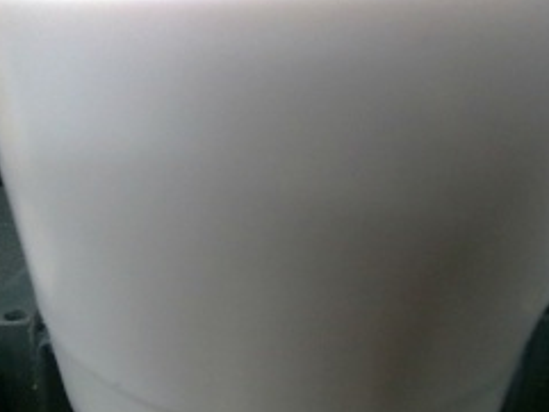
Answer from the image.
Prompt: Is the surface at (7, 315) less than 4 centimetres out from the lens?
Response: No.

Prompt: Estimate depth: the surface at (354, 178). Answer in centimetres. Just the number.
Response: 4.2

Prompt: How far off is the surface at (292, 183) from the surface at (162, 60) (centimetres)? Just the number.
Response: 1.4

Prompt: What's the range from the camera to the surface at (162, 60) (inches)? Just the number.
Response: 1.5

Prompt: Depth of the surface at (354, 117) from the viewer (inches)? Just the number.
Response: 1.6

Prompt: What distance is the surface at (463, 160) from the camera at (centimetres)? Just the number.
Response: 4.3

